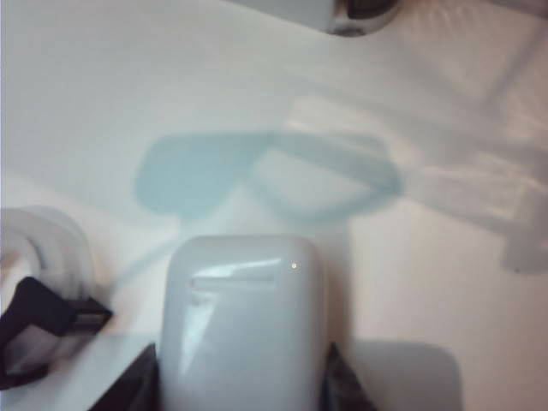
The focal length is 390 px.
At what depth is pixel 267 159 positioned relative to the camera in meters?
0.129

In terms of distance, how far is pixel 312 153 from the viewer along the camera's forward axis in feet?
0.420

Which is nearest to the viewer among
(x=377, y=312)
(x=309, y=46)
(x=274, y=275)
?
(x=274, y=275)

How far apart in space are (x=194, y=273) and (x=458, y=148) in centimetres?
8.9

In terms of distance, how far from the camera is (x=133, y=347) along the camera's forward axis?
4.70 inches

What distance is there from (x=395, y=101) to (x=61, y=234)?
0.120 m

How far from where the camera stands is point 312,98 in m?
0.133

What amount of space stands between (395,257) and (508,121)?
2.23 inches

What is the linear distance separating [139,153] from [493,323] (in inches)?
4.84

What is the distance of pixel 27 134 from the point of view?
142mm

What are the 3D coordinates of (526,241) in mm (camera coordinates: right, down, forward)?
(71, 10, 114)

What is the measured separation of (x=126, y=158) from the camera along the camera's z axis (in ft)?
0.443

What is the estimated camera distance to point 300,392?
87 mm

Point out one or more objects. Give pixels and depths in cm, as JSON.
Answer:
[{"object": "earphone case", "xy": [241, 322], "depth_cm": 9.1}]

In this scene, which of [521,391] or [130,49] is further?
[130,49]

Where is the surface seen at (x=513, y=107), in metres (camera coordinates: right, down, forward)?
(0.074, -0.032, 0.124)

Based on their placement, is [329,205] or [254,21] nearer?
[329,205]

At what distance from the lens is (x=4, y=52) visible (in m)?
0.153
